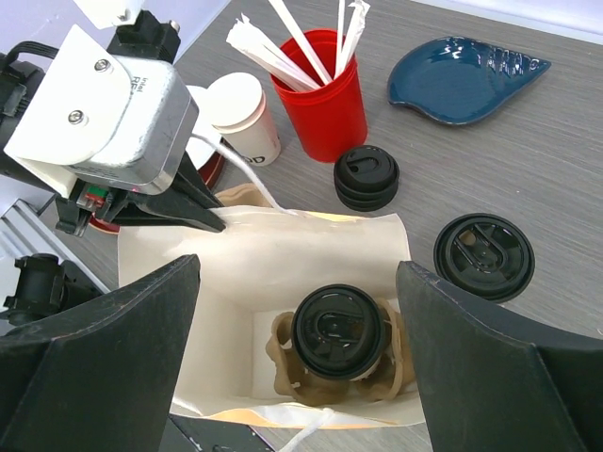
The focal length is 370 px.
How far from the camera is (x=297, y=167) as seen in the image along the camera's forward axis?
57.8 centimetres

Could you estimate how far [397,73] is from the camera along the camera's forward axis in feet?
1.826

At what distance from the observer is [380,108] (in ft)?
1.902

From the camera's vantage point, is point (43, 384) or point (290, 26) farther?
point (290, 26)

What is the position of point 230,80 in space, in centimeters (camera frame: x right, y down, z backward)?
(-10.0, -20.1, -50.9)

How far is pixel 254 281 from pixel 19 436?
0.322 meters

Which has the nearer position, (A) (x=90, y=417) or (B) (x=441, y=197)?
(A) (x=90, y=417)

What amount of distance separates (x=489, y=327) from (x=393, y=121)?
525 millimetres

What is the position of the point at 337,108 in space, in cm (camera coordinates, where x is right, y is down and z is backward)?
(4.4, -14.7, -46.4)

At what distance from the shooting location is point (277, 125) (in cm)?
62.0

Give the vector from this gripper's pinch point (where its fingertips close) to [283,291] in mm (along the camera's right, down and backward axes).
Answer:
(-19, 56, -266)

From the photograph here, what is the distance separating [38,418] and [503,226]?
1.198 feet

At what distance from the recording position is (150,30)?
191 mm

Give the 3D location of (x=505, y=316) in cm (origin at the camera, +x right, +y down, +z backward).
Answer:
(4.9, 2.2, -8.8)

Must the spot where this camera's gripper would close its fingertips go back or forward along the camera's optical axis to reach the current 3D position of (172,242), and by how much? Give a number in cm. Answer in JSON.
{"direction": "forward", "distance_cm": 15.0}

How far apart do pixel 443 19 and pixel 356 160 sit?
32.9 cm

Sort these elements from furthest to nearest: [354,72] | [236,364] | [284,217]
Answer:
[354,72] > [236,364] > [284,217]

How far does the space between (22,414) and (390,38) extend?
700 millimetres

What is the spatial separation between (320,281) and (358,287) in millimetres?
39

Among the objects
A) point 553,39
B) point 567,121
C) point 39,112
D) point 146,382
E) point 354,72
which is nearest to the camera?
point 146,382

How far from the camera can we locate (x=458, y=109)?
525 mm

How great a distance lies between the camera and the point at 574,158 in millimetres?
471

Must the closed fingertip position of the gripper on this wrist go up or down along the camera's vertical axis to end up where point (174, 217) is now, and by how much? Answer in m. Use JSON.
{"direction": "up", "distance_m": 0.023}

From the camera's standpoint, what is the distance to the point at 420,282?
0.122 m

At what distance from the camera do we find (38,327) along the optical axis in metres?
0.077

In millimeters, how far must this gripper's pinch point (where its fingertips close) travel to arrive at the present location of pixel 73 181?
113

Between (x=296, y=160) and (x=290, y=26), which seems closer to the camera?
(x=290, y=26)
